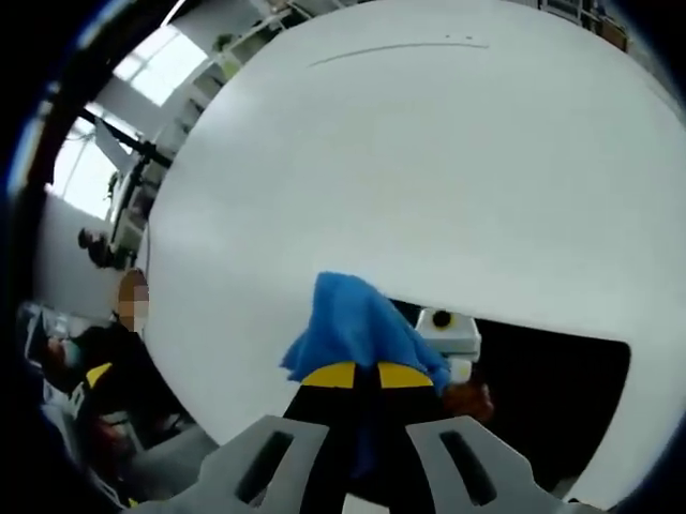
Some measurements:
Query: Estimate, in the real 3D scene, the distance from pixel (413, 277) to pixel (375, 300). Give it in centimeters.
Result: About 3.6 cm apart.
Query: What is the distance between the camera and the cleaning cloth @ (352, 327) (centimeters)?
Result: Roughly 11.3 cm from the viewpoint.
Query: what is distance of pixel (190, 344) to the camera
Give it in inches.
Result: Roughly 8.6 in.
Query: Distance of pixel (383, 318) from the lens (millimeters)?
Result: Around 116 mm.
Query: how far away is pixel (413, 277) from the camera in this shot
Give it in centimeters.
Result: 14.4 cm from the camera.
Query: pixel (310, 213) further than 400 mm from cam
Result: No
